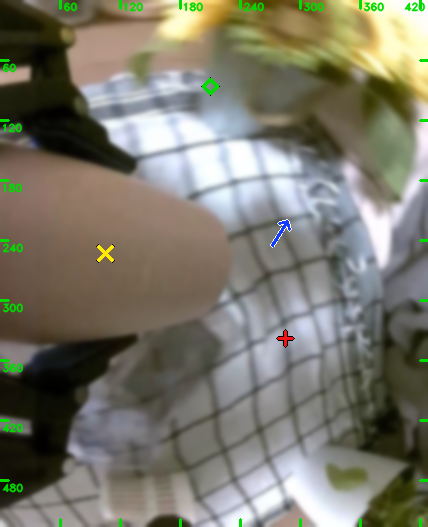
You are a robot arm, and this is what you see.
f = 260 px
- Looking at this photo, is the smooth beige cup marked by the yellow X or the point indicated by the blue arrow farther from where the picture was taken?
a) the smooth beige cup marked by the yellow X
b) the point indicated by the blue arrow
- b)
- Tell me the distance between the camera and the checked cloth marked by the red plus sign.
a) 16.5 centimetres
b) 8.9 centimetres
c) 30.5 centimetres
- c)
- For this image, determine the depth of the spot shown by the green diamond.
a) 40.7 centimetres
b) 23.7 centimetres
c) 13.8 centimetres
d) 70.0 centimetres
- b)
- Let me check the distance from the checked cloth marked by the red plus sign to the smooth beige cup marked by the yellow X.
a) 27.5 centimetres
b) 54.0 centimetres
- a)
